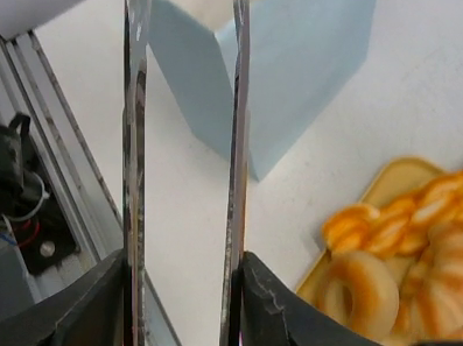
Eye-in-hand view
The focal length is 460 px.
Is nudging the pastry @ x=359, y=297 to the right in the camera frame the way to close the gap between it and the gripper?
No
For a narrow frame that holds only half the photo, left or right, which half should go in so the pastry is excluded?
Left
